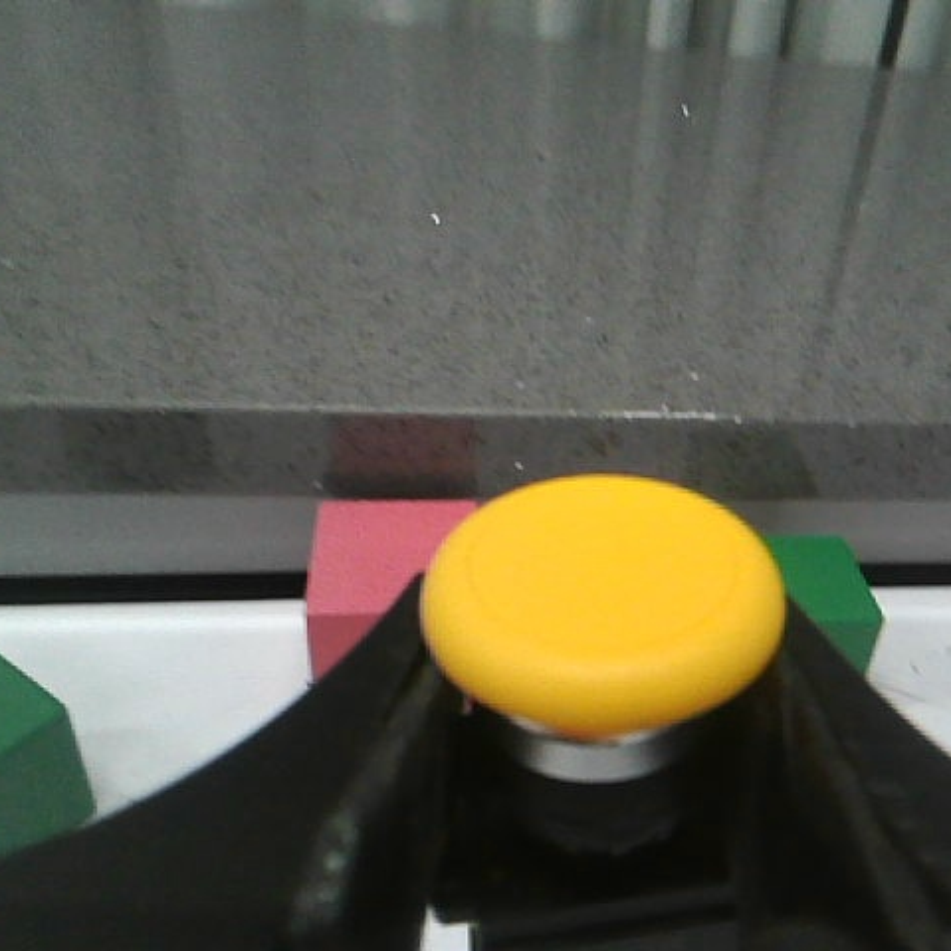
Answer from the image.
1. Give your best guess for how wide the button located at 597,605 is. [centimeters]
4
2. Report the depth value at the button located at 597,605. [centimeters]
10
